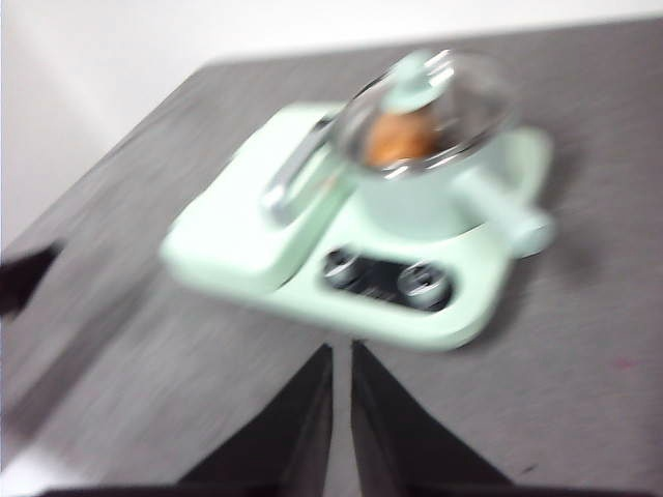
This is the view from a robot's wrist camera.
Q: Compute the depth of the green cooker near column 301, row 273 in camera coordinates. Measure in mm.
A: 456mm
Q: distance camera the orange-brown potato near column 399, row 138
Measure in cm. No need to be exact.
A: 42cm
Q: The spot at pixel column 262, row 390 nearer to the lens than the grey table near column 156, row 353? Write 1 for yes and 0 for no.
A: 1
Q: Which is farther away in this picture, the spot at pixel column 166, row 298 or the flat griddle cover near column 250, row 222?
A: the spot at pixel column 166, row 298
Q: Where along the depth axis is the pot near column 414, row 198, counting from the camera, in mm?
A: 390mm
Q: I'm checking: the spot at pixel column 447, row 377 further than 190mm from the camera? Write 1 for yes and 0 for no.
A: 1
